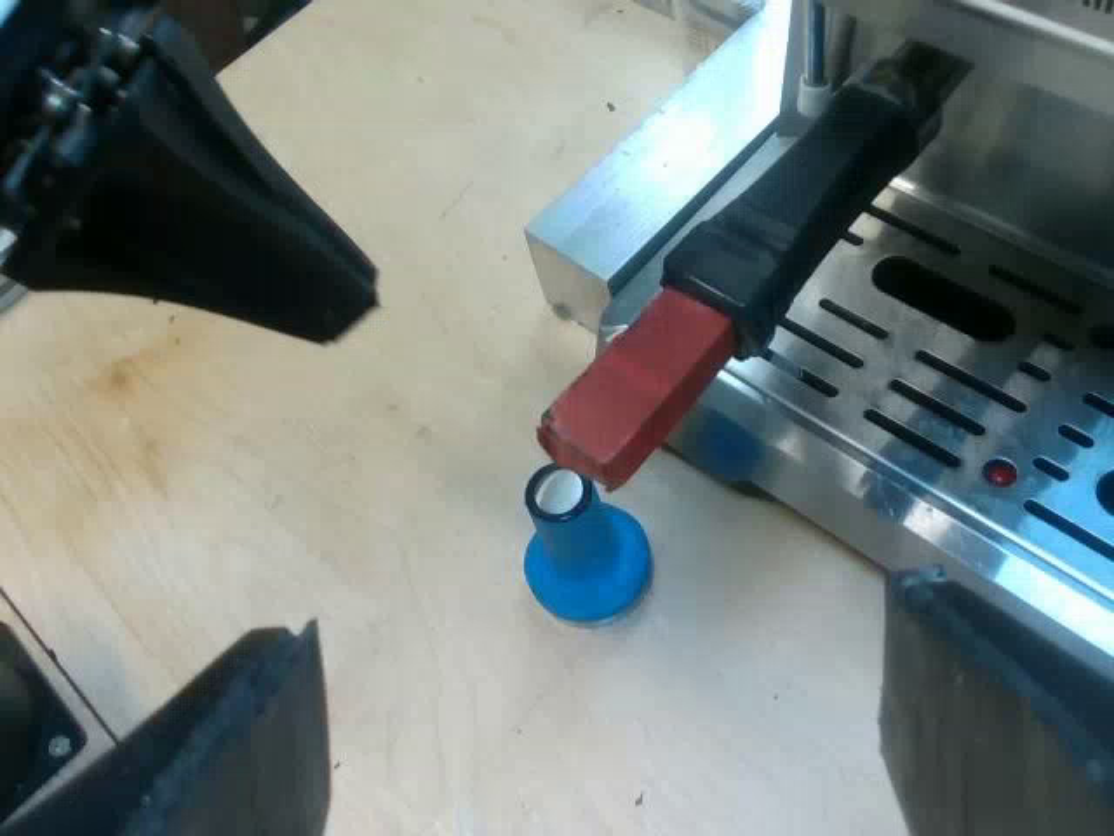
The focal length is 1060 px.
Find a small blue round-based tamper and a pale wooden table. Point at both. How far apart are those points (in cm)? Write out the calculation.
Small blue round-based tamper: pixel (587, 554), depth ~ 39.3 cm
Pale wooden table: pixel (348, 523), depth ~ 46.5 cm
Difference across the image ~ 10.3 cm
Depth difference = 46.5 - 39.3 = 7.2 cm
Straight-line distance = sqrt(difference across the image**2 + depth difference**2) = sqrt(10.3**2 + 7.2**2) = 12.6 cm
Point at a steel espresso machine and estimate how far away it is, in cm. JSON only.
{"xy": [940, 497], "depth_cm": 36.1}
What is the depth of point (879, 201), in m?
0.429
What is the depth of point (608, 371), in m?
0.242
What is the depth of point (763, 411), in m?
0.392
